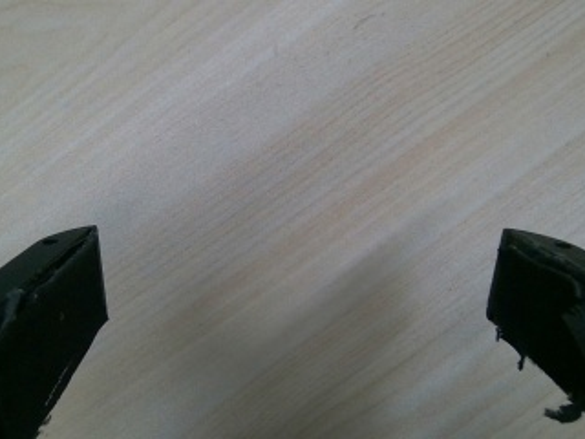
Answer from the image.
- the point at 335,313 camera range: 129mm.
- range to the point at 202,397: 122mm.
- the point at 258,158 / the point at 4,110 distance: 91mm.
- range to the point at 4,110: 131mm.
- the point at 258,158 camera depth: 134mm.
- range to the point at 225,203: 131mm.
